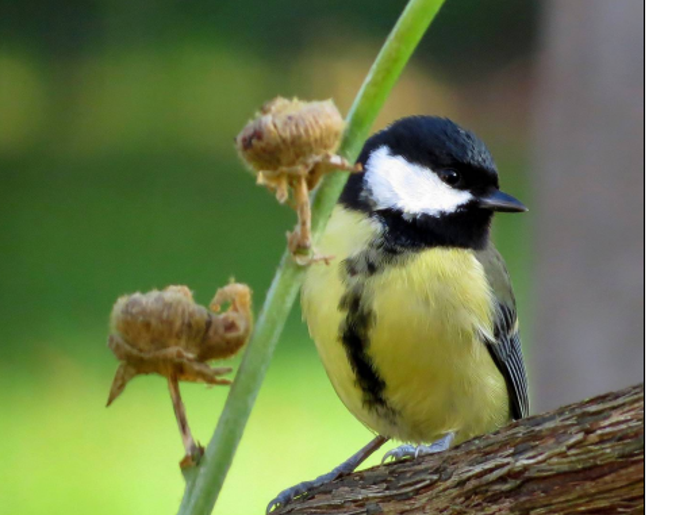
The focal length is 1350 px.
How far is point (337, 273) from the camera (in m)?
0.359
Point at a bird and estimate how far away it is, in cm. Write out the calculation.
Pixel: (418, 295)
Opposite edges: (413, 457), (423, 116)
Size in pixels = √((423 − 413)² + (457 − 116)²) = 341 px
True size ≈ 9.2 cm
Distance from the camera = focal length × true size / size in pixels = 1350 × 9.2 / 341 = 36.4 cm
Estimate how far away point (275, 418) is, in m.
0.437
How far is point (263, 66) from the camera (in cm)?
43.2
